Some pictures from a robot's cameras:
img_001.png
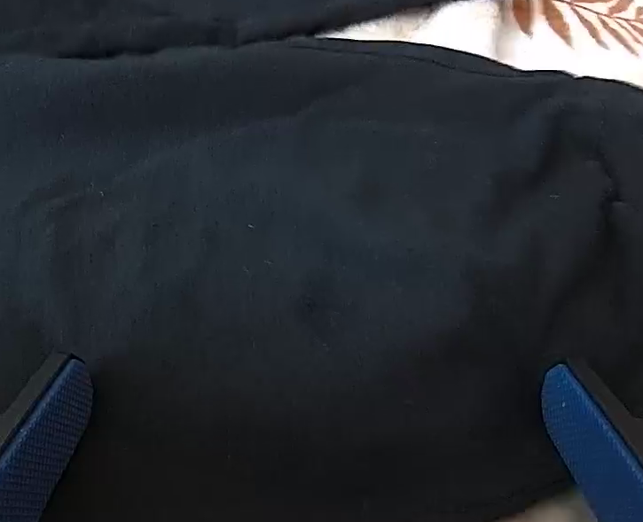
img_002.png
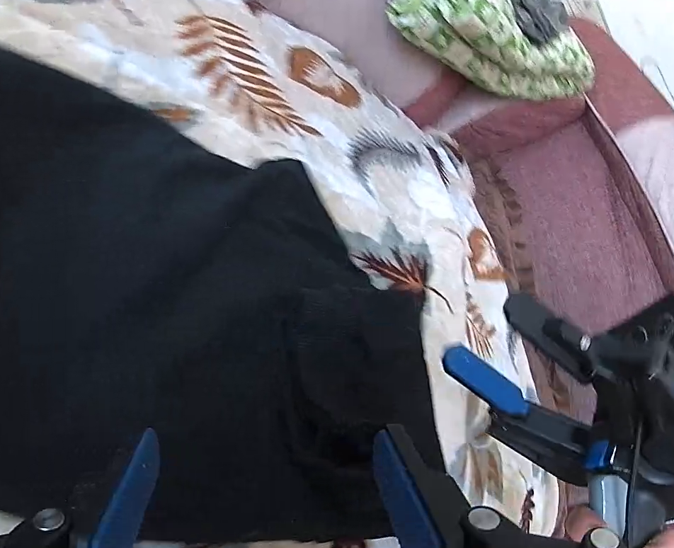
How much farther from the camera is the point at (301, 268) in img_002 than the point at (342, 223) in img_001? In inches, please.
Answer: 4.6 in.
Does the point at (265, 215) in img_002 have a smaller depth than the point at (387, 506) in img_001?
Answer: No.
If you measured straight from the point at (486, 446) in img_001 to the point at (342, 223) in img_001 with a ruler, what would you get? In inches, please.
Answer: 2.5 in.
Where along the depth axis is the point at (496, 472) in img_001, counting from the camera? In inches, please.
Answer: 4.2 in.
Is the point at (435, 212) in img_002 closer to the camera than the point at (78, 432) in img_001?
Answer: No.
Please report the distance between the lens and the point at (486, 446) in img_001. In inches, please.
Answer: 4.3 in.
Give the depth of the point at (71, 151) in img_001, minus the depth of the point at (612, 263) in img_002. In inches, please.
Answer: -21.7 in.
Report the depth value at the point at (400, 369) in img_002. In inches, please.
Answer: 11.3 in.
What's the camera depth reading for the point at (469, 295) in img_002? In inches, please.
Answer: 21.7 in.
